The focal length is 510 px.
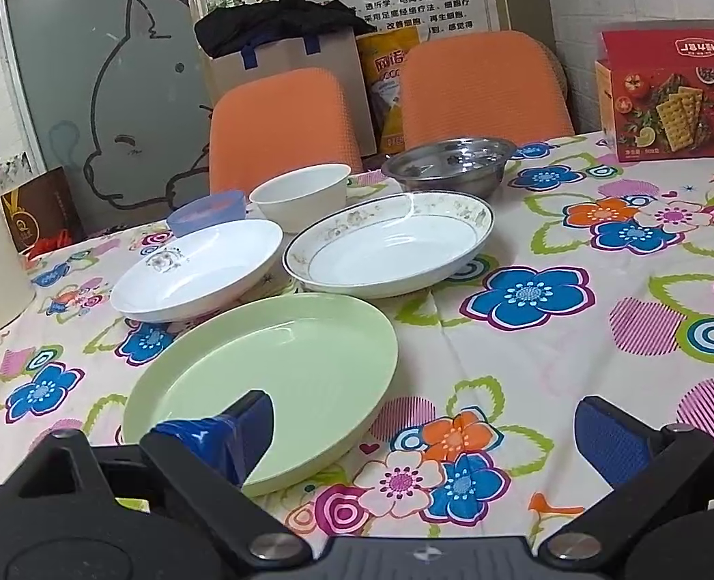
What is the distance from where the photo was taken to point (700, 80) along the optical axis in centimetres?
43.6

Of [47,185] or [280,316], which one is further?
[47,185]

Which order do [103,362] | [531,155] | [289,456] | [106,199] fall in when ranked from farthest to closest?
1. [106,199]
2. [531,155]
3. [103,362]
4. [289,456]

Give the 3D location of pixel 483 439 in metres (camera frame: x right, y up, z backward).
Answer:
(0.060, -0.074, -0.237)

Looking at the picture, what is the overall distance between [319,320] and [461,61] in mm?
879

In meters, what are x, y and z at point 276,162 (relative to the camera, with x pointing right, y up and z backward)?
(-0.184, 0.279, -1.101)

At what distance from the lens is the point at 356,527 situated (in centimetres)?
21.1

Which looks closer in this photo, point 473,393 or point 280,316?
point 473,393

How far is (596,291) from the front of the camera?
0.318 m

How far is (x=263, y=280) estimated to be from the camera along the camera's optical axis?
0.464 m

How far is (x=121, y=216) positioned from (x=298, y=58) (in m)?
0.972

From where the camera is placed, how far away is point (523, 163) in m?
0.583

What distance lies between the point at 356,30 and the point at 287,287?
108.9 centimetres

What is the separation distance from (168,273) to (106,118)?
1.458 m

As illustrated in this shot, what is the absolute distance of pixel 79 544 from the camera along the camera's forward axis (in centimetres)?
5.3

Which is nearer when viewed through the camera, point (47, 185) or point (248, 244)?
point (248, 244)

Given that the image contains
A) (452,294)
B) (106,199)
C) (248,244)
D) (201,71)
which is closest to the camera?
(452,294)

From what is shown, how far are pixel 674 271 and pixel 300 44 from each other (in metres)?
1.228

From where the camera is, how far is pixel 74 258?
0.709m

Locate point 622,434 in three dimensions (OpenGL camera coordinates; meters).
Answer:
(0.056, -0.032, -0.096)

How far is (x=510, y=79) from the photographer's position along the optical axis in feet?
3.338

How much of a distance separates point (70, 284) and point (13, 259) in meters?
0.092

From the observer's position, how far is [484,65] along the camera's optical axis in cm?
102.2
